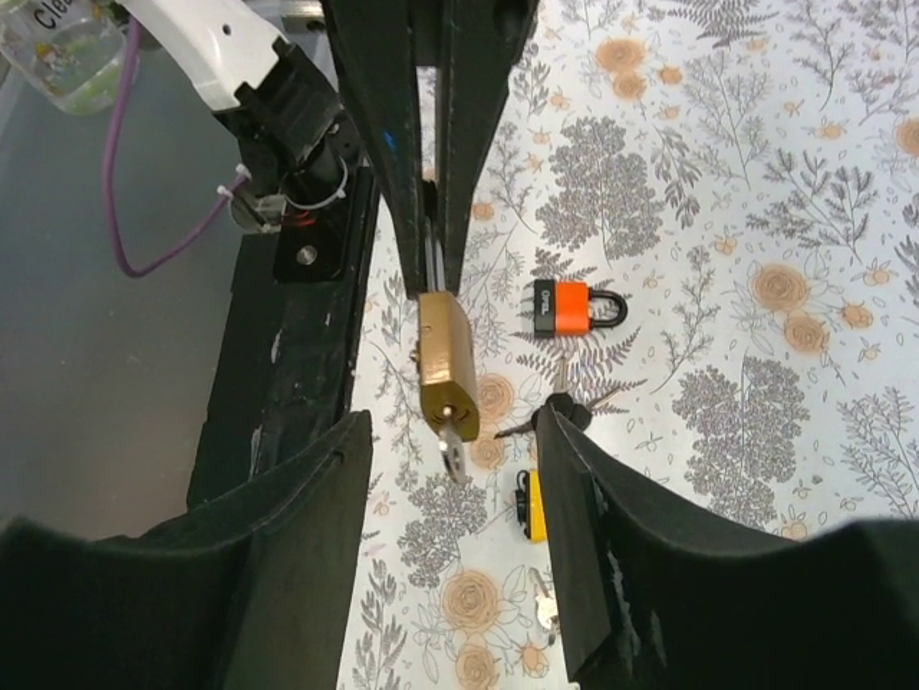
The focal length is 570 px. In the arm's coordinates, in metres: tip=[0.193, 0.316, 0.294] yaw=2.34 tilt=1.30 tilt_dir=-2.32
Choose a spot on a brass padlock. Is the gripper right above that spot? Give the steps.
Brass padlock: pixel (445, 334)
Going straight down, the gripper lands at: (454, 423)
Gap right in the picture: about 0.003 m
Gap up in the picture: about 0.012 m
Picture right, in the arm's axes = (cos(yaw), sin(yaw)) = (cos(2.34), sin(2.34)) = (-0.696, 0.718)
Picture up, in the arm's axes = (-sin(yaw), cos(yaw)) = (-0.718, -0.696)
Move = gap right * picture right + gap up * picture up = 0.003 * (-0.696, 0.718) + 0.012 * (-0.718, -0.696) = (-0.011, -0.006) m
Target = tip + move = (0.193, 0.316) + (-0.011, -0.006) = (0.182, 0.310) m
Distance to move = sqrt((-0.011)^2 + (-0.006)^2) = 0.013 m
Lined up (within 0.02 m)? 0.013 < 0.02, so yes
